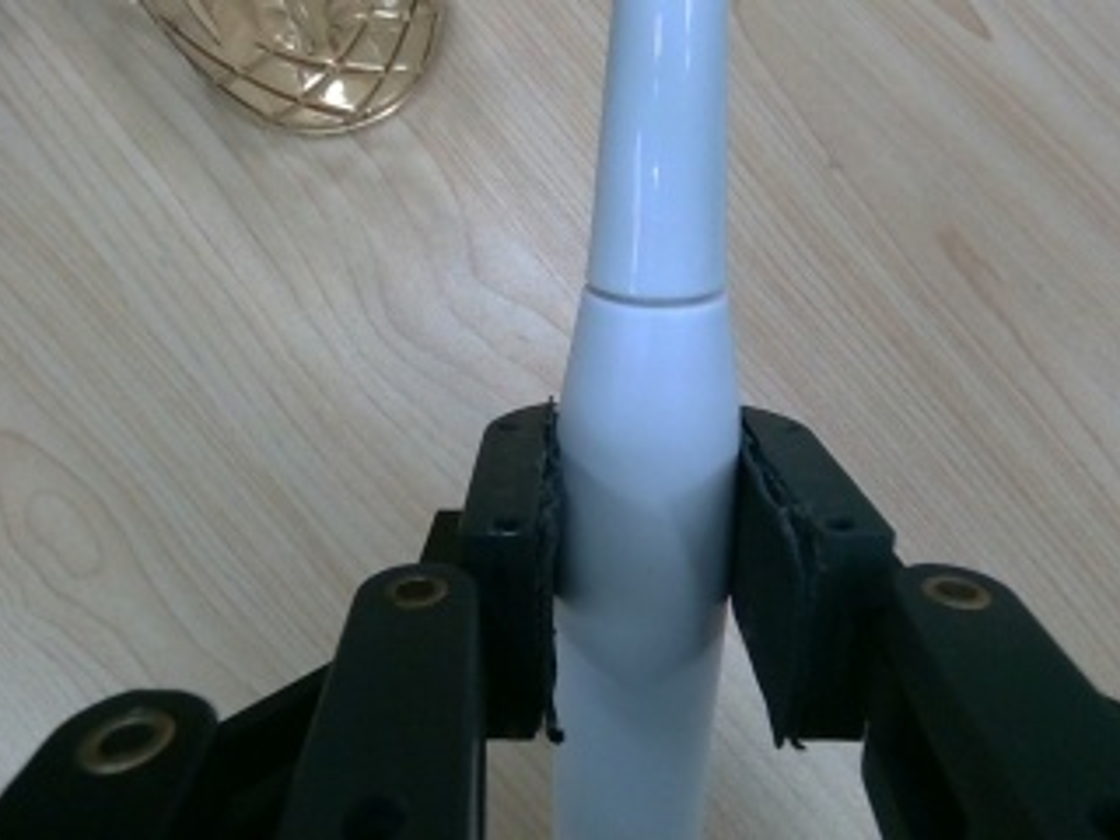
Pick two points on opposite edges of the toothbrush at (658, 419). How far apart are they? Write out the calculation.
Actual span ~ 2.1 cm
Edges: (561, 419), (736, 420)
Span in pixels = sqrt((736 - 561)**2 + (420 - 419)**2) = 175 px
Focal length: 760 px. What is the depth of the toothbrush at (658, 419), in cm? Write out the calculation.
Distance = focal length * actual span / span in pixels = 760 * 2.1 / 175 = 9.1 cm
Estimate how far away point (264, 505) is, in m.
0.19
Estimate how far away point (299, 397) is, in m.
0.19
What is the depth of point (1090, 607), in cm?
19.3
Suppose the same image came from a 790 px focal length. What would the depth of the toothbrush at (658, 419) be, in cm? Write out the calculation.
Distance = focal length * actual span / span in pixels = 790 * 2.1 / 175 = 9.5 cm
